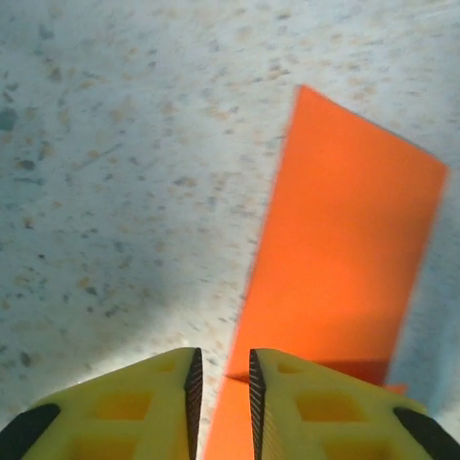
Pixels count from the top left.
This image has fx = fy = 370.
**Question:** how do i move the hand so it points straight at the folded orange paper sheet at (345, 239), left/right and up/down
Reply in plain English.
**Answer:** 4.6 cm right and 0.5 cm up in the end effector's frame.

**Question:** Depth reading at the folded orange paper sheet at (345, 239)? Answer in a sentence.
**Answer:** I'd say 14.3 cm.

